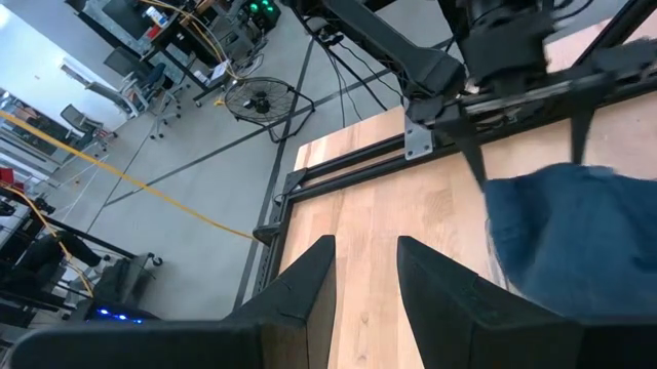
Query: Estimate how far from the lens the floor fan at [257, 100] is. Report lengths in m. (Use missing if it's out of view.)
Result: 2.60 metres.
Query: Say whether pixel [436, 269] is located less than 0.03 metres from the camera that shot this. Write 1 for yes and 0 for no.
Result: 0
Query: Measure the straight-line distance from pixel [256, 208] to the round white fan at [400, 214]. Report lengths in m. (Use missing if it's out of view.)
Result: missing
